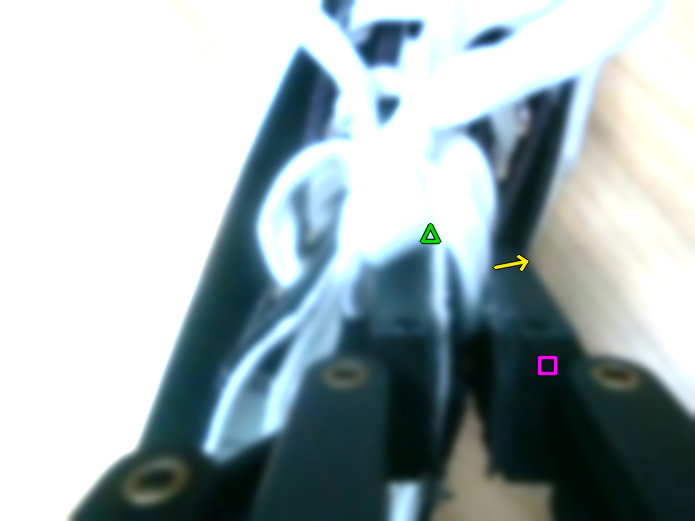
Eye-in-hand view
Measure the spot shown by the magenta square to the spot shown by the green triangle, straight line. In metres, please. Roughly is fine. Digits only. 0.03
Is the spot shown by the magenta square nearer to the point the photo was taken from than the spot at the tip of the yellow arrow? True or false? true
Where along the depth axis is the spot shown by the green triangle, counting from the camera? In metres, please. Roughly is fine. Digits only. 0.09
